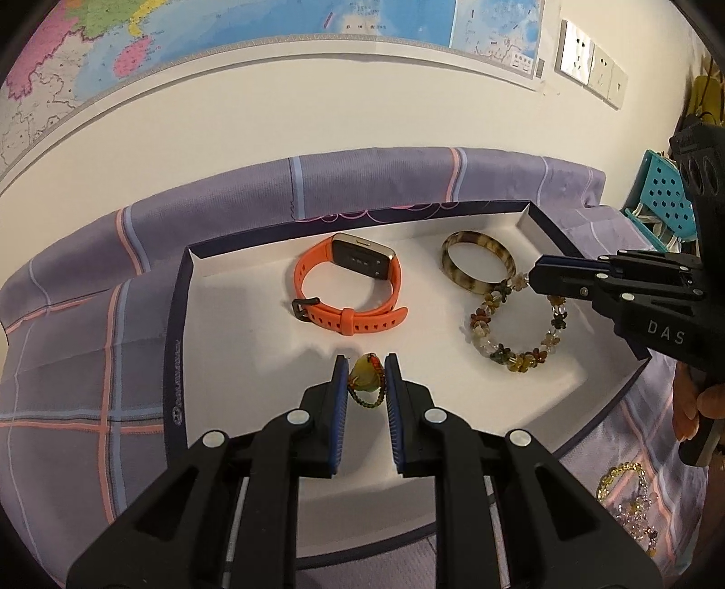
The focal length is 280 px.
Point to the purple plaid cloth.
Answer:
[81, 344]

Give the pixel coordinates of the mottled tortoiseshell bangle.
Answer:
(477, 263)

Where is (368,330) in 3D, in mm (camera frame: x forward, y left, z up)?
(155, -2, -21)

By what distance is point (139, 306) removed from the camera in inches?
6.15

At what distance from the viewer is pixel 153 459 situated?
0.322ft

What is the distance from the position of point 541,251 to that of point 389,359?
0.201m

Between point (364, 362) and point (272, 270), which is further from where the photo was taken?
point (272, 270)

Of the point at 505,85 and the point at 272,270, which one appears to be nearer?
the point at 272,270

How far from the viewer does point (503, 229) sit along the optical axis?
235 millimetres

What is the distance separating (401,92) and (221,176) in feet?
0.588

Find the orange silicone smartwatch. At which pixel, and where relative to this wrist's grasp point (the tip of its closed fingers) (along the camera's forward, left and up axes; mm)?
(349, 290), offset (49, 10, 36)

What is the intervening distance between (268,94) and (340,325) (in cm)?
19.1

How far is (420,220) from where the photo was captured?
0.205m

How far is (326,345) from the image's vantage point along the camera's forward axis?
0.504 feet

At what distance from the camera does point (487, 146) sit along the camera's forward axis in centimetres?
27.9

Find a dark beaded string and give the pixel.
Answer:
(366, 383)

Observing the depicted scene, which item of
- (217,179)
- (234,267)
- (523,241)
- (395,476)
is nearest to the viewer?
(395,476)

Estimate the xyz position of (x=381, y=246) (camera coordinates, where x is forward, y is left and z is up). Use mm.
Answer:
(173, -11, 29)

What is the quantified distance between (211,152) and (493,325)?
0.850 ft

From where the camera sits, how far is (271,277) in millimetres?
181

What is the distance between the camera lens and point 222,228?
0.217 meters
